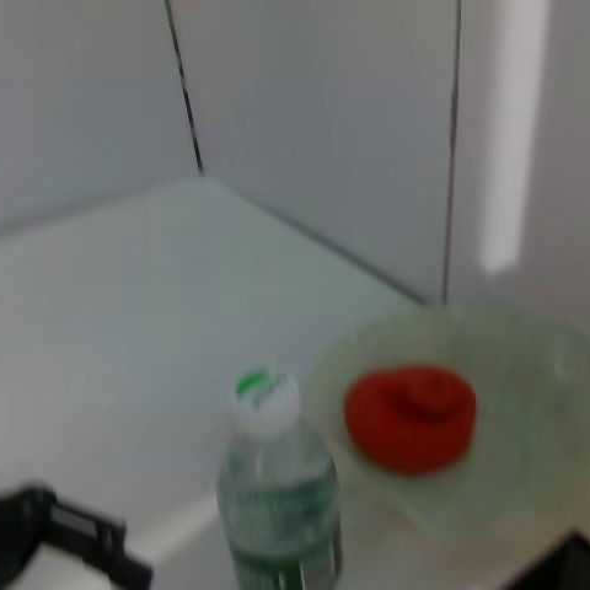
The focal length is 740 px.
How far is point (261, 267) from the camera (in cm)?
72.0
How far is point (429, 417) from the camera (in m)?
0.483
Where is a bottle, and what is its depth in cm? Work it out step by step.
Pixel: (277, 479)
Opposite edges: (219, 482), (336, 477)
Size in the image = √((336 - 219)² + (482 - 477)²) = 117 px
Physical size ≈ 5.6 cm
Depth = focal length × physical size / size in the image = 740 × 5.6 / 117 = 35.4 cm
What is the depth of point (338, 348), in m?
0.535
